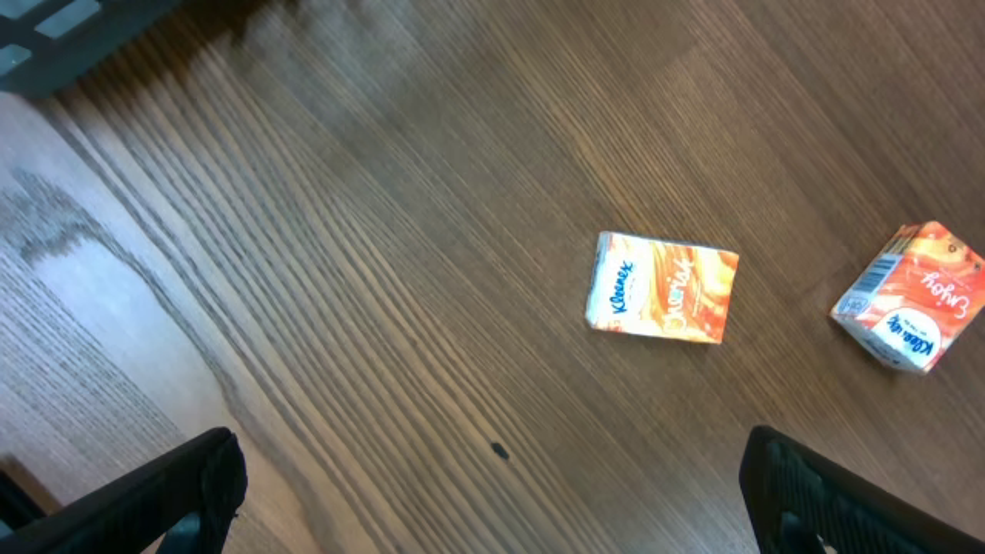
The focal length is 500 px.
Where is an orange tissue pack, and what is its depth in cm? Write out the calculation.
Location: (662, 282)
Edges: (592, 278), (728, 300)
Apparent size = √((728 - 592)² + (300 - 278)²) = 138 px
Physical size ≈ 7.3 cm
Depth = focal length × physical size / apparent size = 500 × 7.3 / 138 = 26.4 cm
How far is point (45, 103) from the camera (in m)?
0.26
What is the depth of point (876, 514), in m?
0.06
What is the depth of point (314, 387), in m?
0.28
